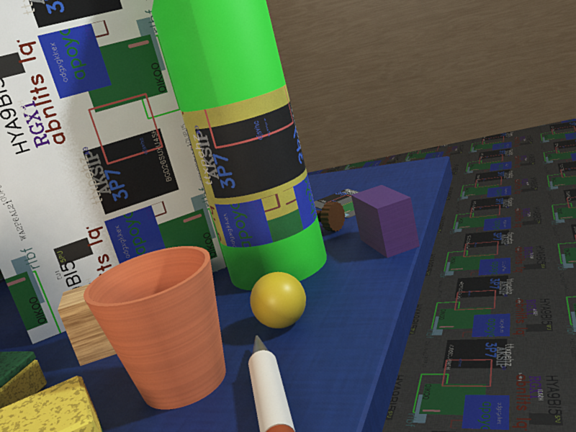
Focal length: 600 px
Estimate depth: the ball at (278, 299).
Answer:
About 406 mm
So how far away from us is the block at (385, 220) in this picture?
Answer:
About 488 mm
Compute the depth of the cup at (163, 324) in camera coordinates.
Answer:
About 339 mm
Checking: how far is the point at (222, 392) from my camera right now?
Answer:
About 369 mm
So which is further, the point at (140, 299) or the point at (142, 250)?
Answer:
The point at (142, 250)
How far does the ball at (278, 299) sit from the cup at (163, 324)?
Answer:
About 94 mm
